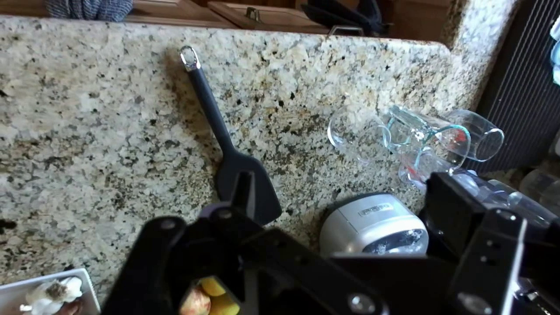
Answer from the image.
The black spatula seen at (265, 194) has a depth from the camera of 23.0 inches.
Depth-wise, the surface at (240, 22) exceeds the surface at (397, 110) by 6.8 inches.
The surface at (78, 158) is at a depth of 17.7 inches.
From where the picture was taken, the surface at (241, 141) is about 21.0 inches away.
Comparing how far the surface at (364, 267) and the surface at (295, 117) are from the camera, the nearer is the surface at (364, 267).
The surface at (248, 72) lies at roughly 19.0 inches from the camera.
